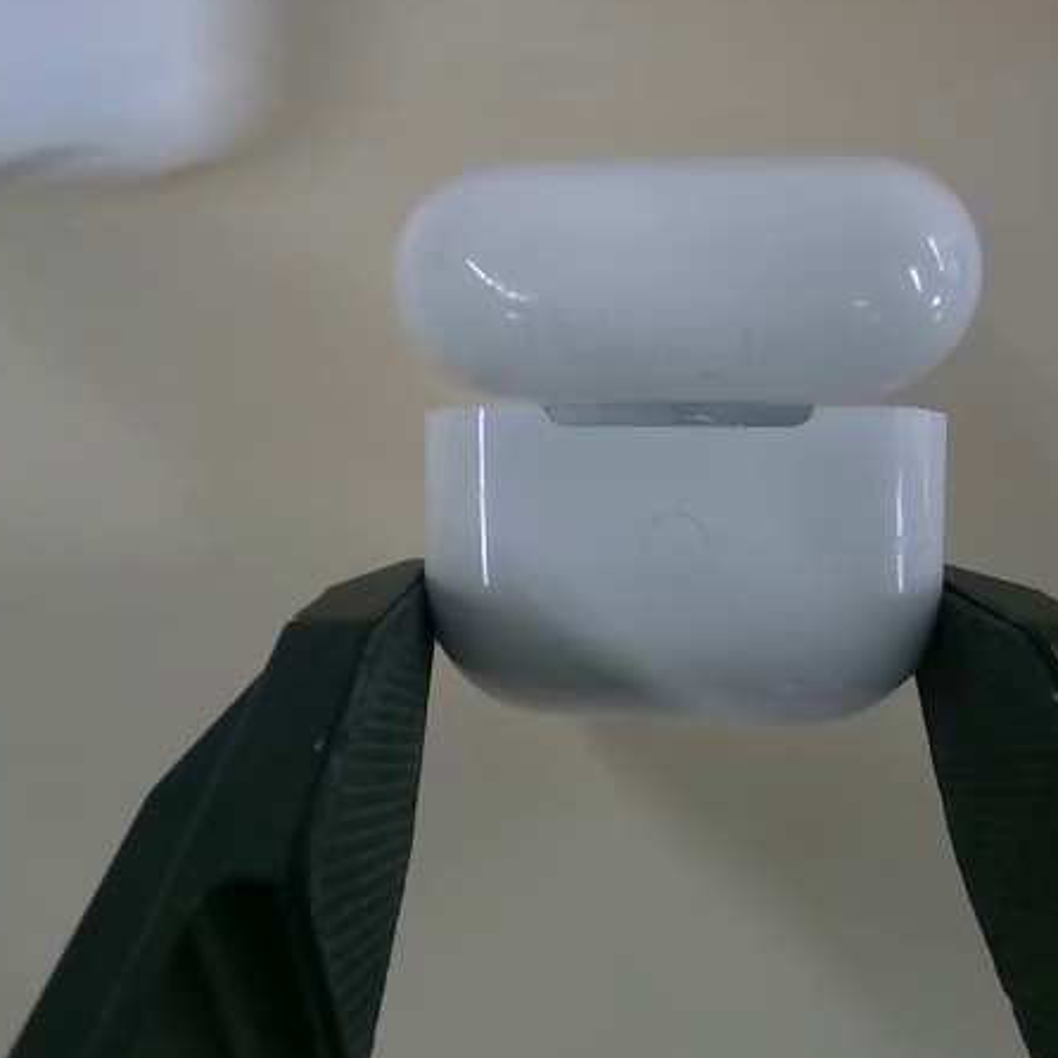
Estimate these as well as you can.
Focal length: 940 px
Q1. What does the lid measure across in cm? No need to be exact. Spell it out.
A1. two centimetres

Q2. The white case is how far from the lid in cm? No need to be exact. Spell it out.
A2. three centimetres

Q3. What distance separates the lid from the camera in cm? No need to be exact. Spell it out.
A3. eight centimetres

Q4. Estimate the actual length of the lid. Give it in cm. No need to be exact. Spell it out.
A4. five centimetres

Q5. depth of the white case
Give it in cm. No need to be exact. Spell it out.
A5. eight centimetres

